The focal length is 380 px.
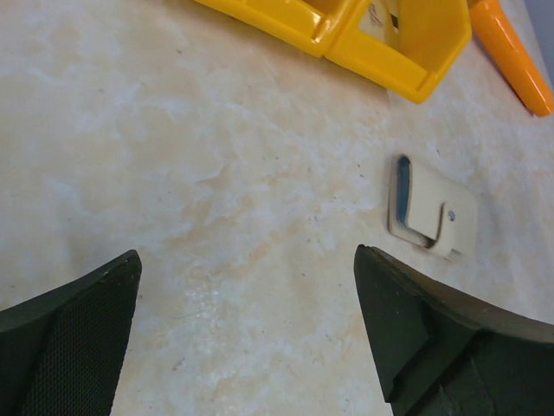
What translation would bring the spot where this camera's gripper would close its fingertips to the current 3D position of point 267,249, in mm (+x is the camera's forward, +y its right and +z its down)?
(112, 3, 9)

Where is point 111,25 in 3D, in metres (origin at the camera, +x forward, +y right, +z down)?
(0.228, -0.105, -0.115)

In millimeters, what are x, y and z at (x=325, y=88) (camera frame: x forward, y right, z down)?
(327, 41, -103)

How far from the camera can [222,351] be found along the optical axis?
0.228m

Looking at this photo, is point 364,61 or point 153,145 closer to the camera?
point 153,145

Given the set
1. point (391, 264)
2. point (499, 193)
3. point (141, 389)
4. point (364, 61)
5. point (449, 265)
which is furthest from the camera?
point (499, 193)

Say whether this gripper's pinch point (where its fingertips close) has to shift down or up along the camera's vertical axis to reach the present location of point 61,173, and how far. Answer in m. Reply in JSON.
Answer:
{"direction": "up", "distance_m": 0.038}

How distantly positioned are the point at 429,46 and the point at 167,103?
9.97 inches

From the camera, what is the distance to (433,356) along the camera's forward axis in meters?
0.089

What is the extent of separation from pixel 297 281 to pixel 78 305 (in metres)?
0.194

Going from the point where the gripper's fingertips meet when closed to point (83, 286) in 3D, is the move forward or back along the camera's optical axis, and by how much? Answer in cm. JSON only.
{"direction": "back", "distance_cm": 5.2}

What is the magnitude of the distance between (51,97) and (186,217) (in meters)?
0.102

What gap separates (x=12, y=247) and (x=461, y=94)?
1.566 feet

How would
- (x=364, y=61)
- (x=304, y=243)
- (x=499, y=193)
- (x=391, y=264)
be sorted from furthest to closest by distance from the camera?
(x=499, y=193) → (x=364, y=61) → (x=304, y=243) → (x=391, y=264)

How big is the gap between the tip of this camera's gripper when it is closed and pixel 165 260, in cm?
9.1

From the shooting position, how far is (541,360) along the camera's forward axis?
0.187 feet

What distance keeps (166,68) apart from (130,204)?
0.318 ft

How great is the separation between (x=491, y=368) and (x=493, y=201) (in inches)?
17.26

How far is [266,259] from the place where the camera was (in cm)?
25.8

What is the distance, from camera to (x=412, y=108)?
396mm

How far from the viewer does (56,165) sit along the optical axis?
195mm

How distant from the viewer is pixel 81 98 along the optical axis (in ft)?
0.688

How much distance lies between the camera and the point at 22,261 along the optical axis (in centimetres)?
17.8

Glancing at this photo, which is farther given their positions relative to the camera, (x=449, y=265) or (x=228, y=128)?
(x=449, y=265)

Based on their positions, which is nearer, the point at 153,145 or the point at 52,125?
the point at 52,125

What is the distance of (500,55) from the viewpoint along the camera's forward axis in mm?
504

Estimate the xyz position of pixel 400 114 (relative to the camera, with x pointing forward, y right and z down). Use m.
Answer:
(0.382, 0.123, -0.093)
